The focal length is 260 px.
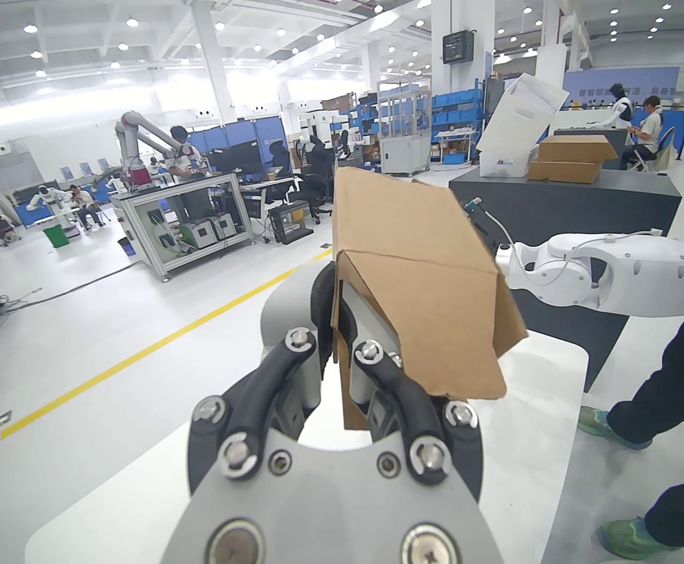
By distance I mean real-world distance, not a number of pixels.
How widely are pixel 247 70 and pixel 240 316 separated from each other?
25.282 ft

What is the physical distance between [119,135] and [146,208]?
0.899 metres

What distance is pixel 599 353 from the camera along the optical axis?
97.9cm

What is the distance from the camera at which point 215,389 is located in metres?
1.438

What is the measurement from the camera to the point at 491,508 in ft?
1.100

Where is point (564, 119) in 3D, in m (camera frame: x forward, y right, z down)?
(4.214, 4.159, -2.977)

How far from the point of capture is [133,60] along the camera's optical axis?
221.08 inches

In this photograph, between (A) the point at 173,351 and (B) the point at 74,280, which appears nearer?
(A) the point at 173,351

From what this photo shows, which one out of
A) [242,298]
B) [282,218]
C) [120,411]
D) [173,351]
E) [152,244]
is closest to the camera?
[120,411]

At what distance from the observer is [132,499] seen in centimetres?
41.4

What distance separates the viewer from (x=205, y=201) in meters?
3.488

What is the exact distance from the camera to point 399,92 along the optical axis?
5.452 m

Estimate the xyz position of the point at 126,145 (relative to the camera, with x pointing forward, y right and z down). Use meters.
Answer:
(2.556, -2.181, -1.480)

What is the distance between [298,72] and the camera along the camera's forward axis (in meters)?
6.878

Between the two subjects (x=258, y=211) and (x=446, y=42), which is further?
(x=446, y=42)

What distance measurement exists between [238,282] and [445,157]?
6198 millimetres

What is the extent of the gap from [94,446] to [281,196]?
3260mm

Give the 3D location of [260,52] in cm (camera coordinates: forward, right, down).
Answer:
(649.4, -194.1, -622.3)

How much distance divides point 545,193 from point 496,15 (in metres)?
8.008

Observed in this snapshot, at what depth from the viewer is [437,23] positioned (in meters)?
5.583

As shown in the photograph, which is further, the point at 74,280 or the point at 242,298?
the point at 74,280

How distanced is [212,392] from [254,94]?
8.146m

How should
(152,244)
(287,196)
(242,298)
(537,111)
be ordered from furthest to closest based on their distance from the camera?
(287,196) > (152,244) > (242,298) > (537,111)
